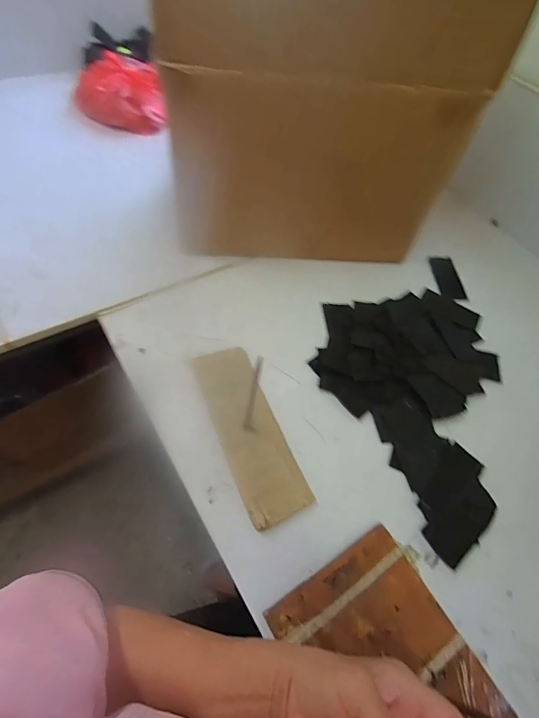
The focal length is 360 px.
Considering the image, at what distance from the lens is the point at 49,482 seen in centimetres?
111.1

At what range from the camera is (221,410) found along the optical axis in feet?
1.641

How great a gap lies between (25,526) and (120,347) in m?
0.923

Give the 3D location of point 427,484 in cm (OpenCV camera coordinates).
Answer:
(21.6, 17.1, 48.7)

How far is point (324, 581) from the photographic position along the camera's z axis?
417 mm

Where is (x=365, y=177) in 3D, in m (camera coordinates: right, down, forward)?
(0.160, -0.303, 0.595)

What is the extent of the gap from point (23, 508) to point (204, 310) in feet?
3.183

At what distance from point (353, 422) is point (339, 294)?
0.801 ft

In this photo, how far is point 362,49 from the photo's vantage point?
0.542 meters

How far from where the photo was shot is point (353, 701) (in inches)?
8.48

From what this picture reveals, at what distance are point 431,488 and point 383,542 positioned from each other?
0.101 meters

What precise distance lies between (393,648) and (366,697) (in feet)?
0.737

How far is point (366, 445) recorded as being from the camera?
525 millimetres

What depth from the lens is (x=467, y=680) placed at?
0.381 metres

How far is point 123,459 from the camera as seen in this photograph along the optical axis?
113.2 centimetres

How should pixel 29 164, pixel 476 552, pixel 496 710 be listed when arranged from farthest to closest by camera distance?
1. pixel 29 164
2. pixel 476 552
3. pixel 496 710

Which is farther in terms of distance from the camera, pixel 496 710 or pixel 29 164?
pixel 29 164

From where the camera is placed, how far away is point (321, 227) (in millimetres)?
647

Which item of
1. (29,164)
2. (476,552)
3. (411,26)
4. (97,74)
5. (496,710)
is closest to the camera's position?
(496,710)

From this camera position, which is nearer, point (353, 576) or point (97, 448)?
point (353, 576)

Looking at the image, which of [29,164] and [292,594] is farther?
[29,164]

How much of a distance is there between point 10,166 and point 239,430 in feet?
3.588

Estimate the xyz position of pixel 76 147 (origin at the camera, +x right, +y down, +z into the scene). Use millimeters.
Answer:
(-595, -651, 1098)
